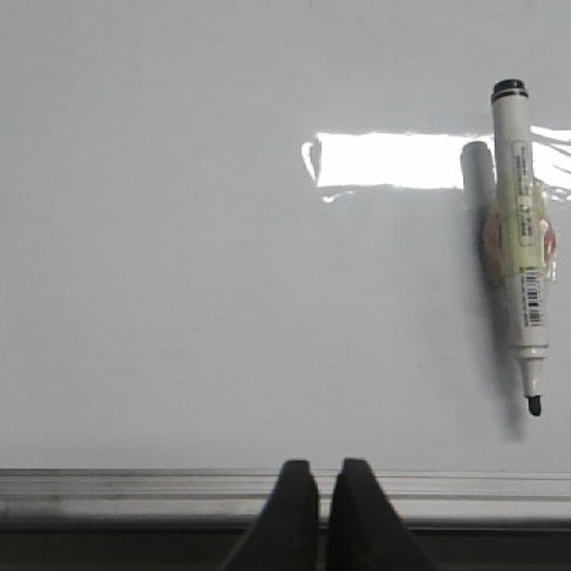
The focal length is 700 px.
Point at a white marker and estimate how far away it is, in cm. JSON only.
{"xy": [516, 197], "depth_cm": 28.2}
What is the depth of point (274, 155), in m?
0.307
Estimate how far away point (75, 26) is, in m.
0.314
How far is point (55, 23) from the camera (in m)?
0.313
